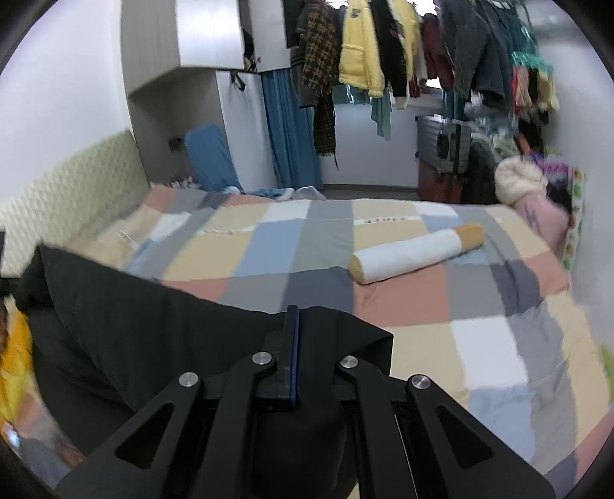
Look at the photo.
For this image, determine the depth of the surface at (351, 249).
around 25.2 inches

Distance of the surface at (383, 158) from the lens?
around 81.6 inches

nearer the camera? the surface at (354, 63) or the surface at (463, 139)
the surface at (354, 63)

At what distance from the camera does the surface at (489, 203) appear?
around 51.8 inches

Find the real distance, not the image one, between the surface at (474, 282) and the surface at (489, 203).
around 52.7 inches

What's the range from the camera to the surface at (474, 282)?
around 18.6 inches

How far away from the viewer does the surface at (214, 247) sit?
around 29.2 inches

